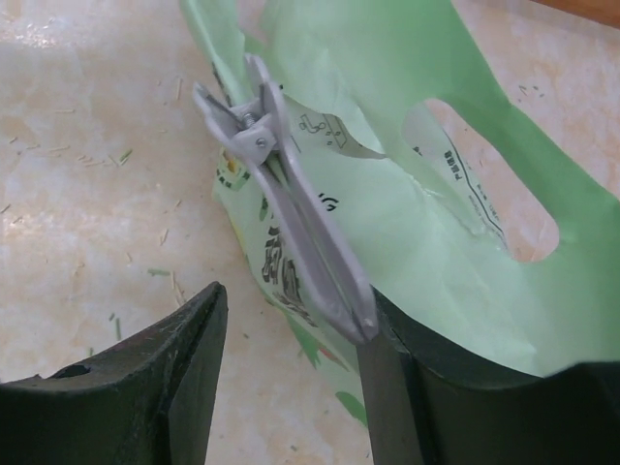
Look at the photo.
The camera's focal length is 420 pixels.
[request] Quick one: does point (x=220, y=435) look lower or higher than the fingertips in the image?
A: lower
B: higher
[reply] A
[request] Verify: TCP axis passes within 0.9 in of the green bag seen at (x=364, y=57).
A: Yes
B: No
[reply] B
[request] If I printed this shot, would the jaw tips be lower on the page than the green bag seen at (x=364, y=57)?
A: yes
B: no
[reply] A
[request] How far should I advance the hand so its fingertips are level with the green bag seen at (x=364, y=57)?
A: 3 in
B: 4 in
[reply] B
